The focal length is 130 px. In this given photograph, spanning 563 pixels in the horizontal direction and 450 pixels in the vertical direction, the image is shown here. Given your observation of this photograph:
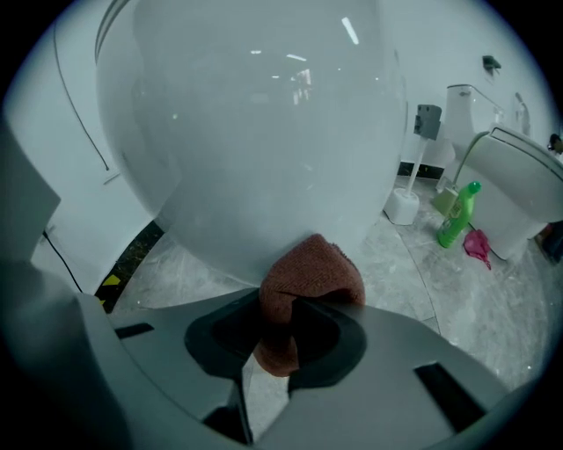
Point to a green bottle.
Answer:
[456, 216]

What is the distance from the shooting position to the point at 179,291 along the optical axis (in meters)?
0.31

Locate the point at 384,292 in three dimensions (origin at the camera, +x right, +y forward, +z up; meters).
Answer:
(0.237, 0.238, -0.159)

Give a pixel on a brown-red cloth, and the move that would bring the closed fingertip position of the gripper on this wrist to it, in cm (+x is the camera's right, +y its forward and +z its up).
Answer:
(313, 272), offset (2.7, -2.9, 2.2)

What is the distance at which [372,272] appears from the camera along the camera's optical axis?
282 mm

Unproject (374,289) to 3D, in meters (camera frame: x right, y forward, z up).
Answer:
(0.213, 0.249, -0.154)

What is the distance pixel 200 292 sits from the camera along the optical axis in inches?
11.93

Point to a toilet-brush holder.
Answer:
(406,204)

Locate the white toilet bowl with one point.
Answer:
(255, 133)

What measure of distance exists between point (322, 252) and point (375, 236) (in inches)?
15.32

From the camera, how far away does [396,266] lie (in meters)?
0.28

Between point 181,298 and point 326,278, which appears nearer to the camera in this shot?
point 326,278

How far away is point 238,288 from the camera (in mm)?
304

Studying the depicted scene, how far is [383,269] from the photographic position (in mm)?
280

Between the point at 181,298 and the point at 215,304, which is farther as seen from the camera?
the point at 181,298

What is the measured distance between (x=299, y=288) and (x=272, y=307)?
2.5cm

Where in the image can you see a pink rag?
[478, 247]

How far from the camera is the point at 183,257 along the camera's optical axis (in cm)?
41.0

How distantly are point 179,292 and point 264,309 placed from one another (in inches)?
15.27

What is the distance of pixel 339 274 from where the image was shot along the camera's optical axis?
2.94 inches

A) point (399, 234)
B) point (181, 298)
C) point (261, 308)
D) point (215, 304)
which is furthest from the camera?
point (399, 234)

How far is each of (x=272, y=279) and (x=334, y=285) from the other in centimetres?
4.0
